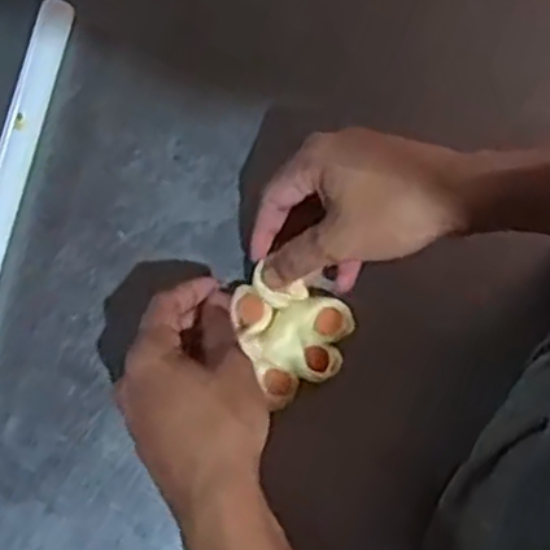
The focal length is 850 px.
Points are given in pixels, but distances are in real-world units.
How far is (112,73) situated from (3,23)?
0.087m

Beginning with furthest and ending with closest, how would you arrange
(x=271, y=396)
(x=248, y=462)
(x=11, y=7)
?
1. (x=11, y=7)
2. (x=271, y=396)
3. (x=248, y=462)

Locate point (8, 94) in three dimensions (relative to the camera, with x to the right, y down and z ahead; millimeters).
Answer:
(-175, -119, 547)

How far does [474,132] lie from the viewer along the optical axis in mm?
583

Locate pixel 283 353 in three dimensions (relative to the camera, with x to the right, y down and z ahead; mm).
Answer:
(5, 45, 497)

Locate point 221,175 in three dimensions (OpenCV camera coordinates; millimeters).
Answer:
(-34, -63, 535)

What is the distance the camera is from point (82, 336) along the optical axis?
1.692ft

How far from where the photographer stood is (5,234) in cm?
52.0

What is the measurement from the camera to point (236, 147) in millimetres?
538

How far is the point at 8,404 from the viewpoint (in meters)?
0.509

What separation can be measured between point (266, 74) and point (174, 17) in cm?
7.6

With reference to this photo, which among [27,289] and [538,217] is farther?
[27,289]

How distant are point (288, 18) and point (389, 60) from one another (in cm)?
7.6

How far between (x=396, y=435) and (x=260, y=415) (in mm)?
211

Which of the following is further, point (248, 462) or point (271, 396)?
point (271, 396)

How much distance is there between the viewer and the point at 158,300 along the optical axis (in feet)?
1.533

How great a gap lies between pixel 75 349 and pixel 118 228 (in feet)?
0.258

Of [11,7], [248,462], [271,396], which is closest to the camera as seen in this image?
[248,462]

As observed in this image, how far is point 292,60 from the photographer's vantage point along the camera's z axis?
1.934ft

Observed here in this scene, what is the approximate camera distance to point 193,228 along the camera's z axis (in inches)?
20.82

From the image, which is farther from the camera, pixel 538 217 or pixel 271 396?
pixel 271 396

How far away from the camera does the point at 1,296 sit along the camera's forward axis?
513mm

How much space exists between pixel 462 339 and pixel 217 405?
8.75 inches
